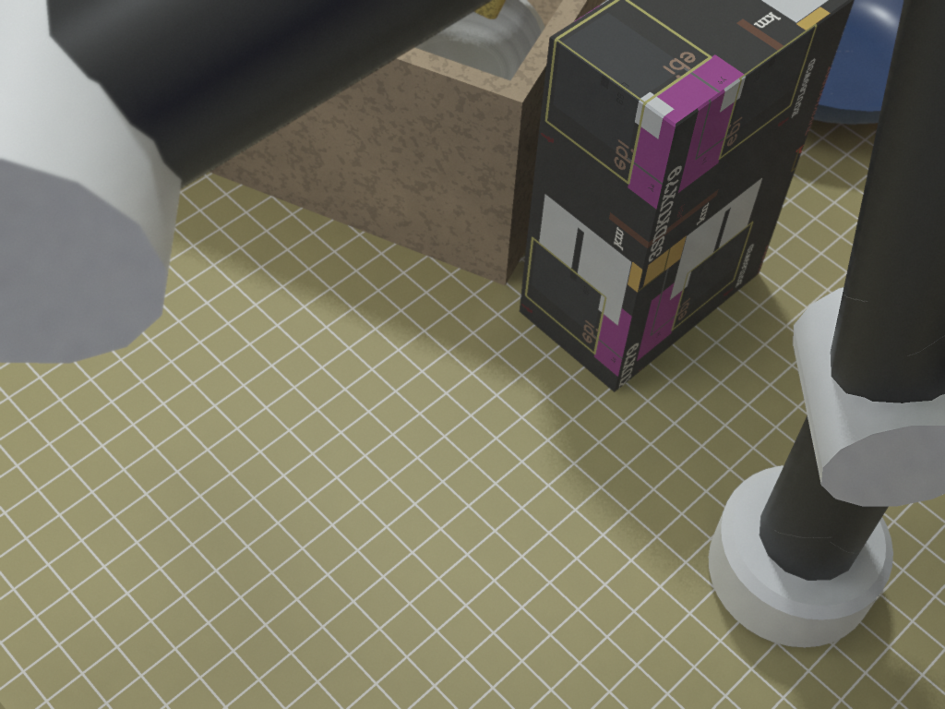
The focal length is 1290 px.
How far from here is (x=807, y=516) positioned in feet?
1.54

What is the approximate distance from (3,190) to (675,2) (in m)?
0.35

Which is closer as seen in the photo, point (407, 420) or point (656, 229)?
point (656, 229)

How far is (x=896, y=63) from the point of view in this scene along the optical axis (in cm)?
31.0

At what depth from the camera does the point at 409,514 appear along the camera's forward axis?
549 mm

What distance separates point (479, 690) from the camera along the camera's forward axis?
0.51 m

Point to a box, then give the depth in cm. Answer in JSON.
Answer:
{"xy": [665, 165], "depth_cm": 46.7}

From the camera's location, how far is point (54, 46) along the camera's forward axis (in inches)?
7.76

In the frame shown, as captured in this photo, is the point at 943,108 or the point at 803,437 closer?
the point at 943,108

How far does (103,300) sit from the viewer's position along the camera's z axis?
208 millimetres

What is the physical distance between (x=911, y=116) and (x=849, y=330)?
9.4 cm

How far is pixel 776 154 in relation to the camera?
54.2 cm

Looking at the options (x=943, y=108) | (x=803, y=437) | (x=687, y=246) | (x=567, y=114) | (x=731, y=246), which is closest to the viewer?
(x=943, y=108)

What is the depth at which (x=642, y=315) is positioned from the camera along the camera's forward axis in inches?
21.64

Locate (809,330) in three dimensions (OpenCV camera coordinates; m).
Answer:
(0.113, -0.008, 0.432)

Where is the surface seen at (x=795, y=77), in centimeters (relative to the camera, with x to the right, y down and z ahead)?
(12.5, -10.8, 50.1)

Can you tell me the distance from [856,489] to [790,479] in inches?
1.86

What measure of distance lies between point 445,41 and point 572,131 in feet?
0.77
